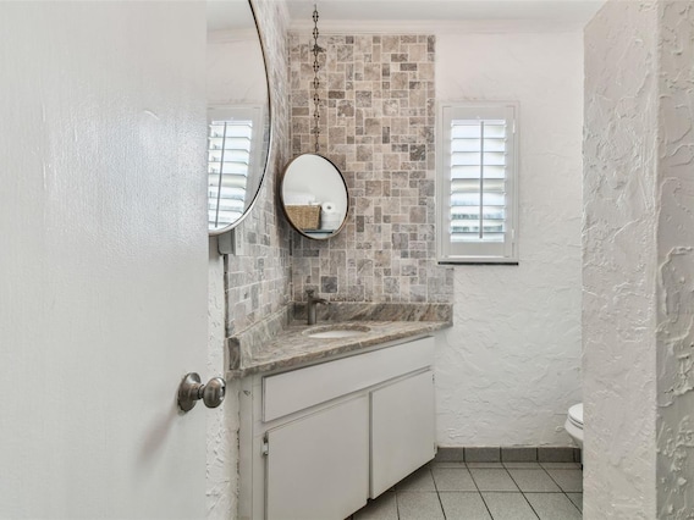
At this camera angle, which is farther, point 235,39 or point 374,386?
point 374,386

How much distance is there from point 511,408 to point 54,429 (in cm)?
257

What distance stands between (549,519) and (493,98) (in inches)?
84.9

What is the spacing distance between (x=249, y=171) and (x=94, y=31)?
102 cm

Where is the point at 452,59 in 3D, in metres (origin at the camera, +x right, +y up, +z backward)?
(0.61, 1.15, -2.59)

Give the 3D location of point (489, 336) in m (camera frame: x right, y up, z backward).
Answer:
(0.82, -0.44, -2.59)

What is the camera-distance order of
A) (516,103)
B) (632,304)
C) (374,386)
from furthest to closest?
(516,103), (374,386), (632,304)

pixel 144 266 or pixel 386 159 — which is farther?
pixel 386 159

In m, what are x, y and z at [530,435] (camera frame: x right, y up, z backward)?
(1.05, -1.00, -2.56)

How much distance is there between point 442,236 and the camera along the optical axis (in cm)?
260

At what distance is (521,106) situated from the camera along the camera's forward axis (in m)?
2.56

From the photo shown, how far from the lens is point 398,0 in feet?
7.77

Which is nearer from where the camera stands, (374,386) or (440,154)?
(374,386)

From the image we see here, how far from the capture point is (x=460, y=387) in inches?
102

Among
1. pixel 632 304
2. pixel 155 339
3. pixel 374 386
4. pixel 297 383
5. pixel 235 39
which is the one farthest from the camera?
pixel 374 386

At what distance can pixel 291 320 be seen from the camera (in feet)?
8.33

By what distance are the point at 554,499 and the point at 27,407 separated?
2.40 metres

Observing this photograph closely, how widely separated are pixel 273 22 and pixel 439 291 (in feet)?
5.33

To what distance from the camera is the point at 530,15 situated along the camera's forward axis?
2482 millimetres

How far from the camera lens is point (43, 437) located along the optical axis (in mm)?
403

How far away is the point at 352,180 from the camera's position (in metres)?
2.61

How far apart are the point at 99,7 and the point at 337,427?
64.7 inches

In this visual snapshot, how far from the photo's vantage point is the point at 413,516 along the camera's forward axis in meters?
2.02
